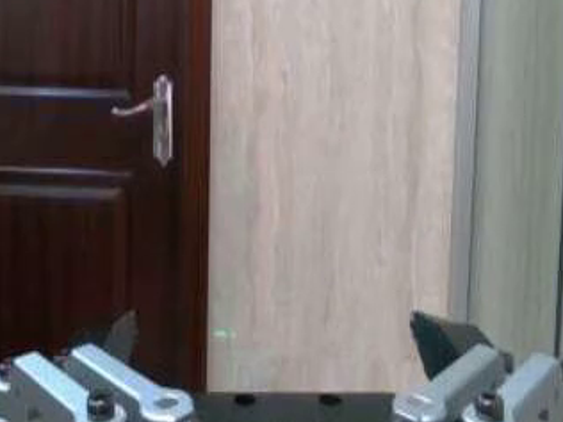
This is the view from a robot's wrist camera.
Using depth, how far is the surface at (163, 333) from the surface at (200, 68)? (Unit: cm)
48 centimeters

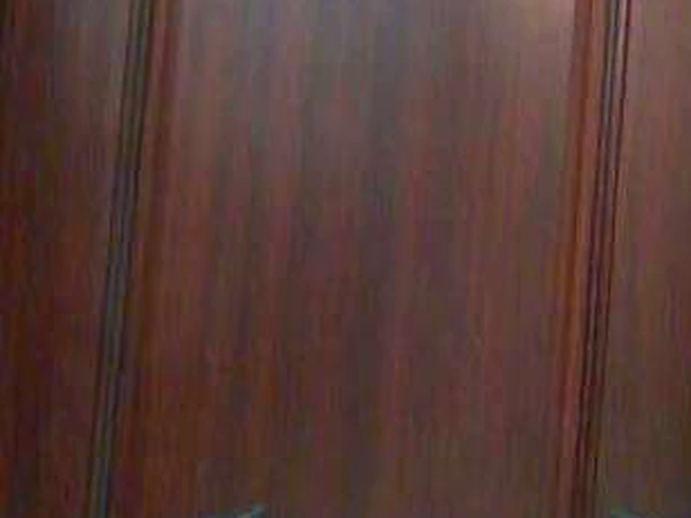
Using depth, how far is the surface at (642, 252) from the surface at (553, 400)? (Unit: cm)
13 centimeters

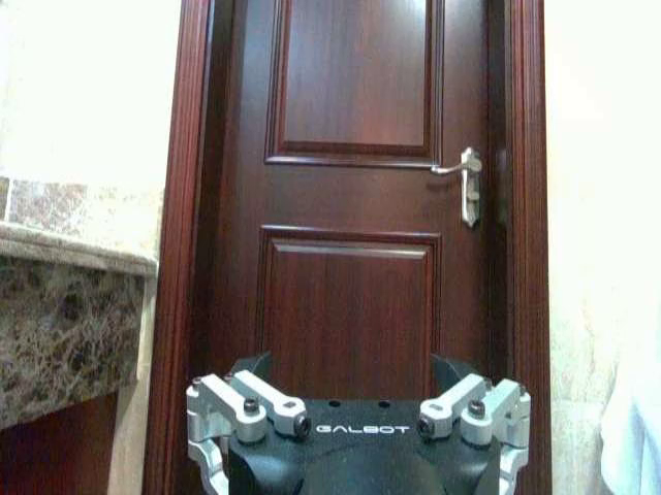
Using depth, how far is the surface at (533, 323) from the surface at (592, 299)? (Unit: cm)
13 centimeters

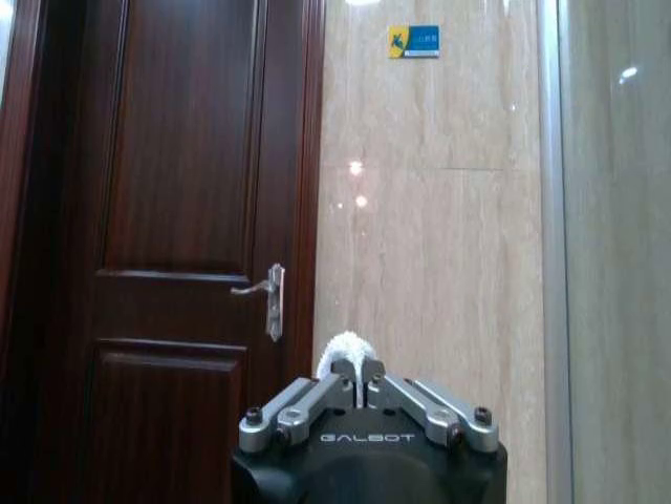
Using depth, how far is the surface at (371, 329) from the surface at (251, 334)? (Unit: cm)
33 centimeters

